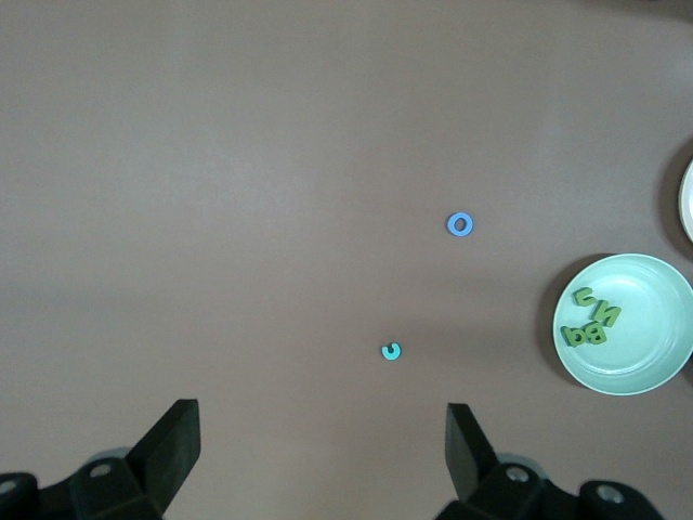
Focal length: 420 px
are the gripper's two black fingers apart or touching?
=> apart
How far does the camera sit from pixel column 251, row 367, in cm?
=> 61.1
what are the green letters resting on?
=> the green letters are resting on a mint-coloured plate.
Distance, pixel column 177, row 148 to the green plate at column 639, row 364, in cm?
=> 72.0
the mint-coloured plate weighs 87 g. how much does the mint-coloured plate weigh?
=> the mint-coloured plate weighs 87 g.
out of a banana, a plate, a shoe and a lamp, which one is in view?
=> plate
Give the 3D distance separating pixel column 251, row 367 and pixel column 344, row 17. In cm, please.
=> 50.5
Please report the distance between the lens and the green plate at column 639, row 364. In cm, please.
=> 59.1
